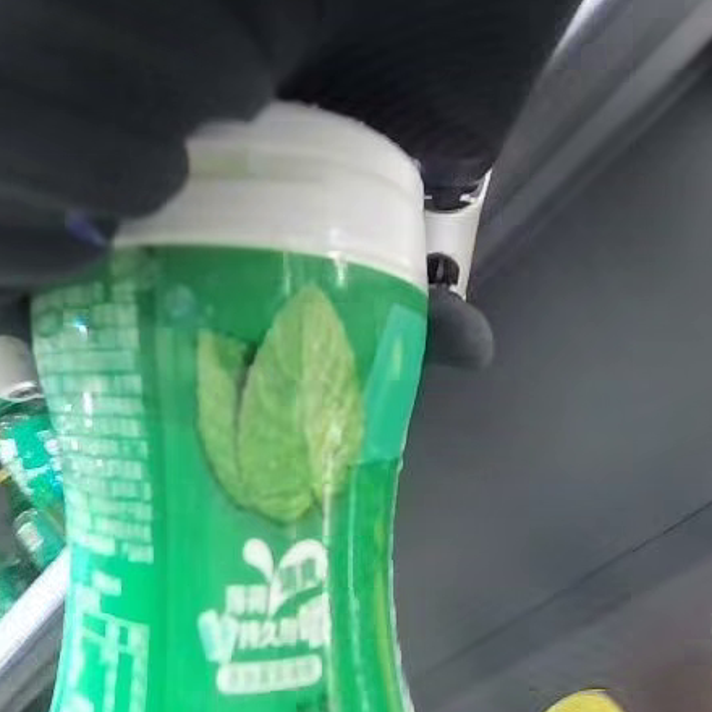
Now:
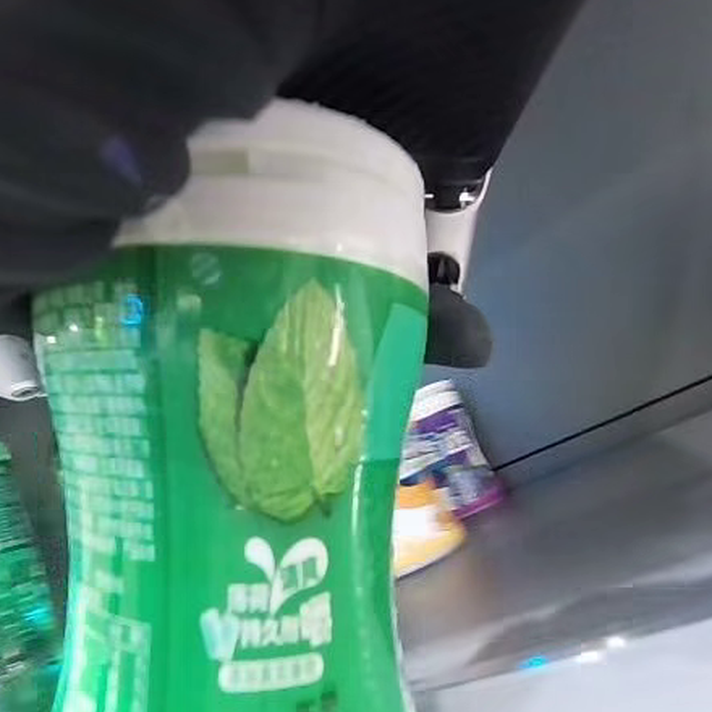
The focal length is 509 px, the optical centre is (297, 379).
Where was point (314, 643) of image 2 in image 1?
moved
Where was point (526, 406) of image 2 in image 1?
hidden
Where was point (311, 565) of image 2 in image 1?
moved
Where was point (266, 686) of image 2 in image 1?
moved
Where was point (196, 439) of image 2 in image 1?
moved
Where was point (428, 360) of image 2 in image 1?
on the gripper
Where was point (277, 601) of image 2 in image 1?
moved
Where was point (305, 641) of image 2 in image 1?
moved
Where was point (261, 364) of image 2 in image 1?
moved
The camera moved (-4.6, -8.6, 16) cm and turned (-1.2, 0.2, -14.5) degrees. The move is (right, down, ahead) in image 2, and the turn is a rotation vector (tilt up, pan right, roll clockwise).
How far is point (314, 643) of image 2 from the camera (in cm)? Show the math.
Match in image 1: it moved, so can't triangulate
Depth by eye: about 6.7 cm
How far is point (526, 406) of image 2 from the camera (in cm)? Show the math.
Match in image 1: hidden, so can't triangulate
Depth by eye: about 35.1 cm
